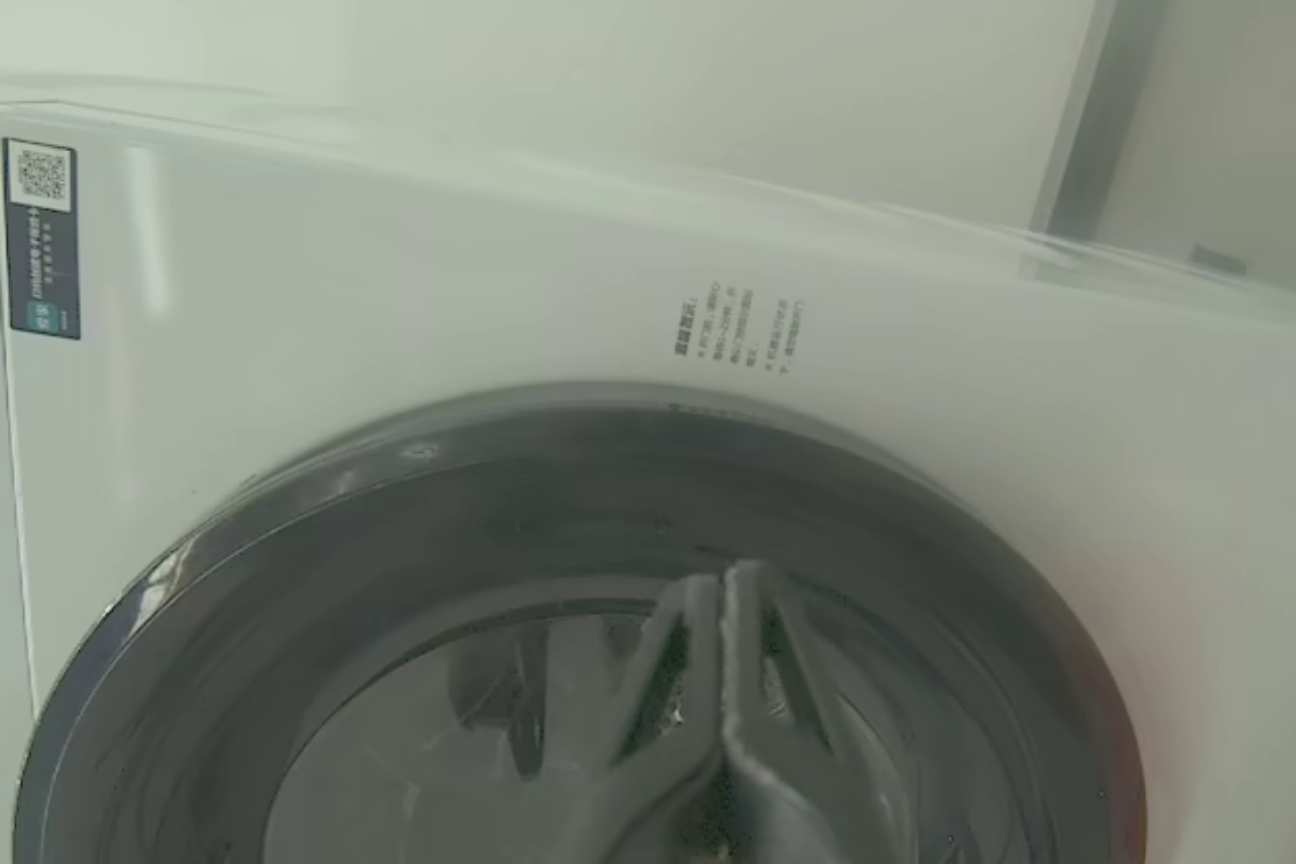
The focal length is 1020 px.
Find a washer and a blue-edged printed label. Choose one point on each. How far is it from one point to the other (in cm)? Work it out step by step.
Washer: pixel (246, 415), depth ~ 37.0 cm
Blue-edged printed label: pixel (34, 163), depth ~ 33.9 cm
Offset in the image plane ~ 10.1 cm
Depth offset = 37.0 - 33.9 = 3.1 cm
Total distance = sqrt(offset in the image plane**2 + depth offset**2) = sqrt(10.1**2 + 3.1**2) = 10.6 cm
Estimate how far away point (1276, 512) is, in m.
0.444
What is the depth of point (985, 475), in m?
0.415
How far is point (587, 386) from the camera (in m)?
0.370
